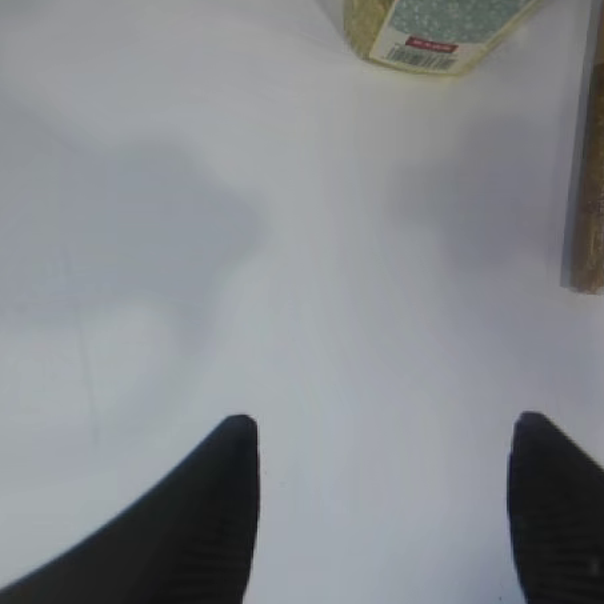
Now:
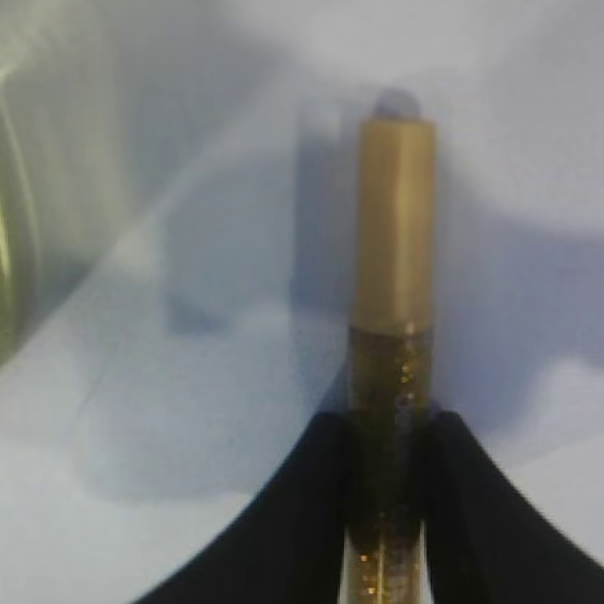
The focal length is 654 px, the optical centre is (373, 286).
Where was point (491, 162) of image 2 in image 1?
out of view
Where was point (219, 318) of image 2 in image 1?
[553, 68]
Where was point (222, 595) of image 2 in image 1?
on the gripper
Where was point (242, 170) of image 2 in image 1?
[570, 13]
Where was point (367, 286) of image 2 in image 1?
out of view
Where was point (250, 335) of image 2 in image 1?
[562, 77]
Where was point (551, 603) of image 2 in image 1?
on the gripper
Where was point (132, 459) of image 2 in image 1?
[509, 123]
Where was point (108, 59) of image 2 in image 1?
out of view
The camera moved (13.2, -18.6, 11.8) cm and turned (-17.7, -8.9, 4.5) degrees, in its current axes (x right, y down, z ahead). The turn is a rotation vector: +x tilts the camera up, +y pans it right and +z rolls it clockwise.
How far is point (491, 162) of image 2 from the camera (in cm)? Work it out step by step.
In image 1: out of view, so can't triangulate
Depth ≈ 10.2 cm
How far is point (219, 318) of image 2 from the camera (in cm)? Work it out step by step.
In image 1: (553, 68)
Lens distortion: small
Without the rotation = (553, 68) rotated by (17.7, 8.9, -4.5) degrees = (683, -239)
Parallax in y = -239 − 318 = -557 px
Pixels from centre = -239 − 286 = -525 px
Depth = (focal length × move down − pixels from centre × move ahead) / parallax = (654 × (-18.6) − (-525) × 11.8) / (-557) = (-12164.4 − (-6195)) / (-557) = -5969.4 / (-557) = 10.7 cm
